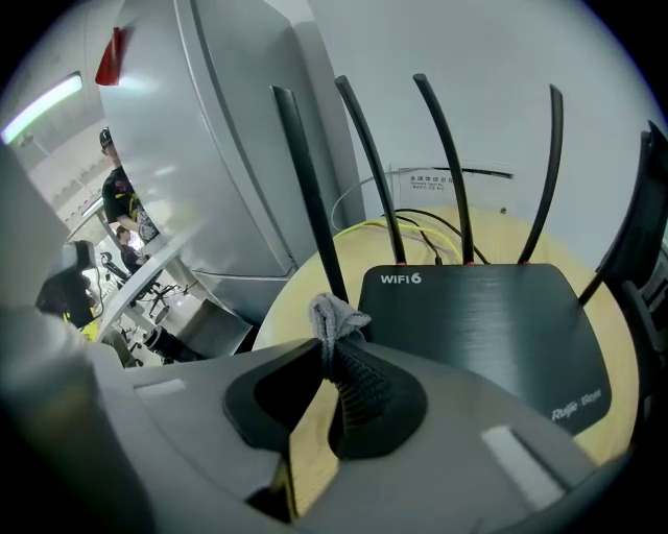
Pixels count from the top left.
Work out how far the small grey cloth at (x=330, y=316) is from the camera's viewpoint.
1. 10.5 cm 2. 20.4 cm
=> 1. 10.5 cm
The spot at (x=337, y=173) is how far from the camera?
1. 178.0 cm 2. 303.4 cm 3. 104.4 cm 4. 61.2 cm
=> 4. 61.2 cm
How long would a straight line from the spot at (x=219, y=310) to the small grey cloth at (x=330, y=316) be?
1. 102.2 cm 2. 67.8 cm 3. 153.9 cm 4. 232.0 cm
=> 2. 67.8 cm
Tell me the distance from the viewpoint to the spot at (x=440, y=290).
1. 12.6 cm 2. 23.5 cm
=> 1. 12.6 cm
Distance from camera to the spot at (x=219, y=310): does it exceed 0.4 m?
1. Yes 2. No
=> 1. Yes
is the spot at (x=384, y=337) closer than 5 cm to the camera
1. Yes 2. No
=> 2. No
